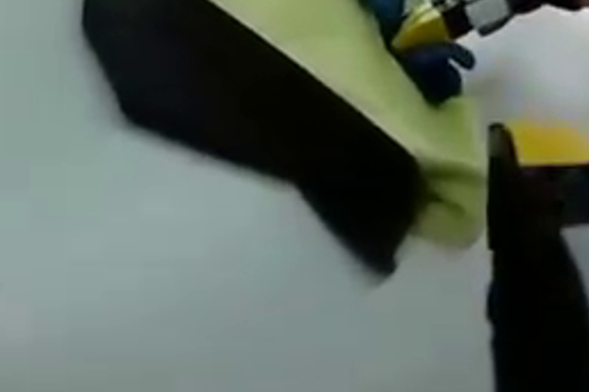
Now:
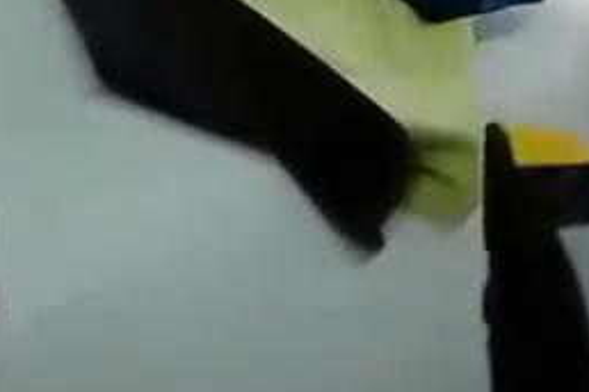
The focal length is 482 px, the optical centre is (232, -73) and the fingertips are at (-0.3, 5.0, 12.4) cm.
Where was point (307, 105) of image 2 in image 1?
[320, 136]
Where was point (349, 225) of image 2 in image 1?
[362, 250]
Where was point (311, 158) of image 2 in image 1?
[326, 186]
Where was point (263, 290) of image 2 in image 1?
[279, 313]
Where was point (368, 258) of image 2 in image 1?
[380, 281]
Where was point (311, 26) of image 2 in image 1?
[321, 55]
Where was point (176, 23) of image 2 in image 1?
[194, 57]
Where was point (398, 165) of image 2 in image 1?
[409, 193]
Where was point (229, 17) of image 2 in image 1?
[242, 48]
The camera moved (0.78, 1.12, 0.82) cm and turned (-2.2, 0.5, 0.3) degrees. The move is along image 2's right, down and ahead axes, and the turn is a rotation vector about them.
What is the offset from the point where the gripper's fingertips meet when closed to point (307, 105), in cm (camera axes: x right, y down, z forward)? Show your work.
Same point in image 1: (320, 136)
Lens distortion: too large to triangulate
Depth ≈ 24.7 cm
Right of the camera ≈ 4.0 cm
Down from the camera ≈ 9.7 cm
From the fingertips = (right, down, depth) - fingertips = (4.0, 9.7, 24.7) - (-0.3, 5.0, 12.4) = (4.3, 4.7, 12.3) cm
Between the fingers? no
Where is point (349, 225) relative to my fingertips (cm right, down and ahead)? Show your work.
Same point in image 1: (362, 250)
Lens distortion: too large to triangulate
Depth ≈ 20.6 cm
Right of the camera ≈ 5.9 cm
Down from the camera ≈ 15.2 cm
From the fingertips = (right, down, depth) - fingertips = (5.9, 15.2, 20.6) - (-0.3, 5.0, 12.4) = (6.2, 10.2, 8.2) cm
Between the fingers? no
